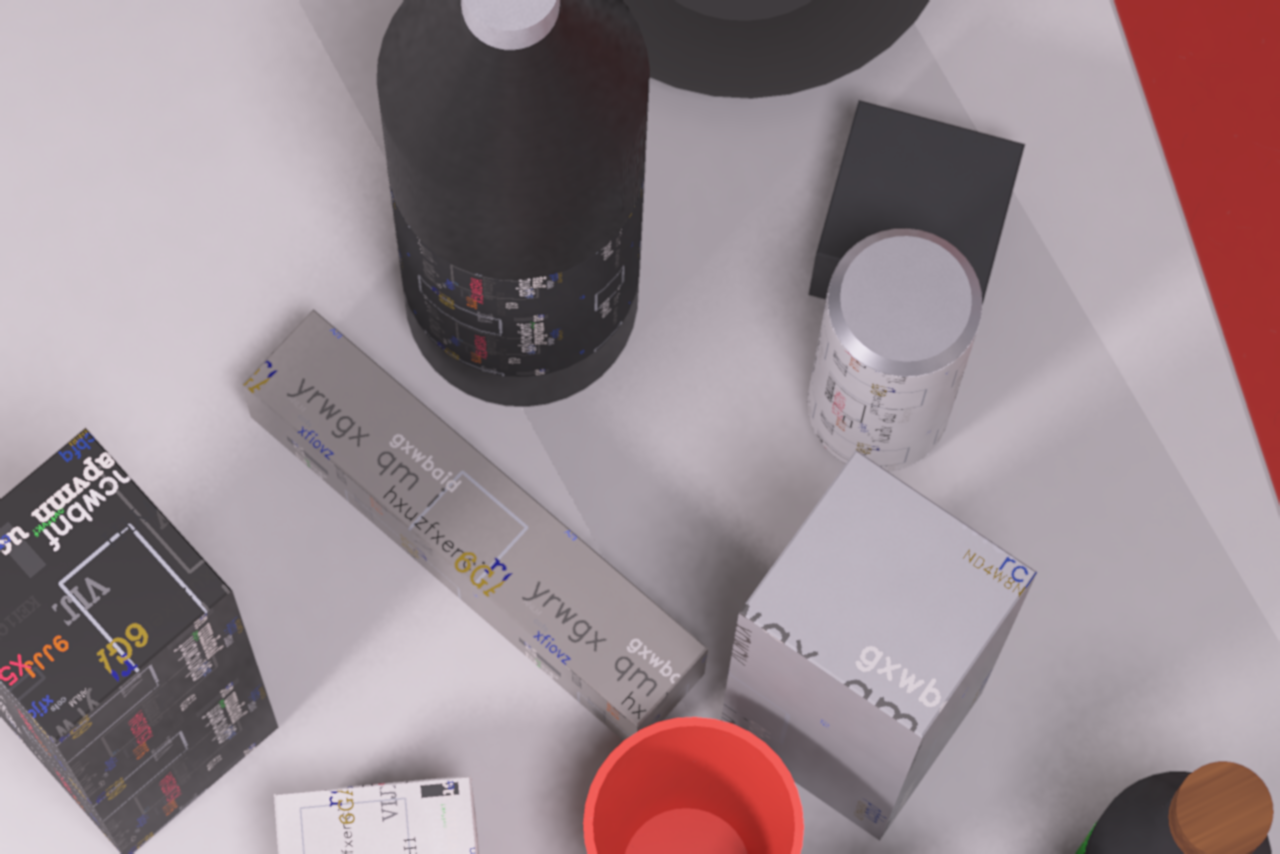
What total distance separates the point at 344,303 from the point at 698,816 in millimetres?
235

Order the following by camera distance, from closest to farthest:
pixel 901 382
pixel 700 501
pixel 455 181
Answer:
1. pixel 455 181
2. pixel 901 382
3. pixel 700 501

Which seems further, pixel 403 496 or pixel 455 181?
pixel 403 496

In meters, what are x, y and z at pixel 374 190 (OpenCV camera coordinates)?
(-0.100, -0.089, 1.560)

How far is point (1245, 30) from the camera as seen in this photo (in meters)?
2.35

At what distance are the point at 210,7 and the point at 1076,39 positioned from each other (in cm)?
33.2

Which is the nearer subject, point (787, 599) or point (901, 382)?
point (787, 599)

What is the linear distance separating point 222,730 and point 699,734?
0.17 metres

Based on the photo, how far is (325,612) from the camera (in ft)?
4.97

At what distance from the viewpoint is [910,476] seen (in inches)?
60.36

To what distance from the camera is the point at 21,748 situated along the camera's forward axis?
150.0cm

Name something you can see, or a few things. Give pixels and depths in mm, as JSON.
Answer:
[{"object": "box", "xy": [871, 642], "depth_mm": 1322}]

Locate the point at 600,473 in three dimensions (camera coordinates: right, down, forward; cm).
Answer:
(-1.5, 1.7, 153.2)

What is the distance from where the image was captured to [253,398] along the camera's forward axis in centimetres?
149.8

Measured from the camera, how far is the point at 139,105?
5.145ft

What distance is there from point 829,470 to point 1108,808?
22.3cm

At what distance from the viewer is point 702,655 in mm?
1470

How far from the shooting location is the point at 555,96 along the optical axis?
1.29 m
